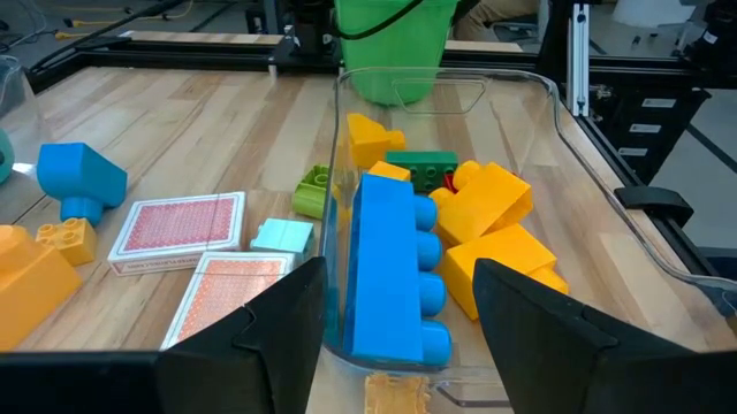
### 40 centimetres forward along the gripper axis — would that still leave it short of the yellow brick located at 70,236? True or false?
False

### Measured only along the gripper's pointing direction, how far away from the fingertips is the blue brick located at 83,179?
17.9 centimetres

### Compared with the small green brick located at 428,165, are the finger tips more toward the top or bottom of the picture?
Bottom

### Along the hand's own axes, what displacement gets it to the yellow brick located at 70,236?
23.5 centimetres to the left, 5.7 centimetres down and 15.5 centimetres forward

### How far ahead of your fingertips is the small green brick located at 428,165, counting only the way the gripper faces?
21.8 centimetres

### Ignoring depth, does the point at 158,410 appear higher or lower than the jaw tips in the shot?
Lower

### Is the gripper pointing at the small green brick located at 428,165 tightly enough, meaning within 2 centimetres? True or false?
False

